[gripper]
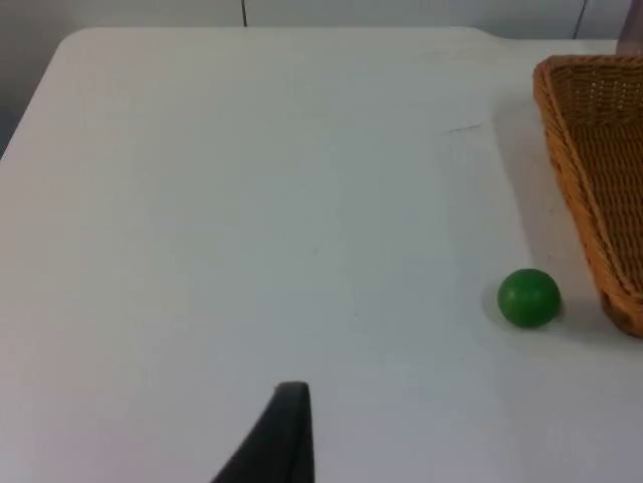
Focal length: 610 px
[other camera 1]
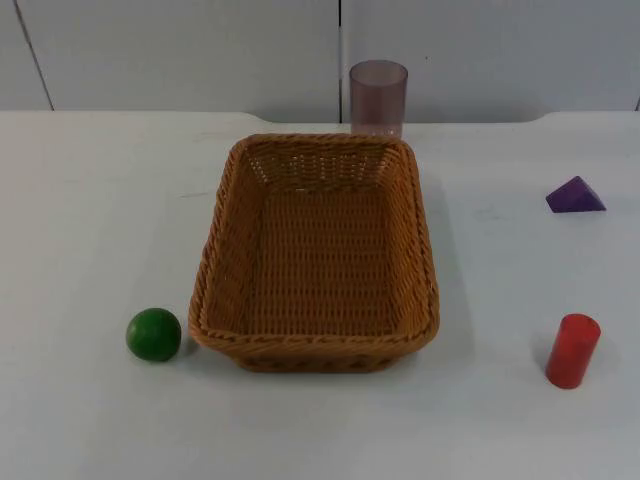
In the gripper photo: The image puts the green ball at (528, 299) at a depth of 44.2 cm.
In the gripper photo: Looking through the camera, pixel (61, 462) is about 39.8 cm away.
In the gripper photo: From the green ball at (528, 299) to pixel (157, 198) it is 32.9 cm.
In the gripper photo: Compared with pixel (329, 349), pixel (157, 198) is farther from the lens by 10.4 cm.
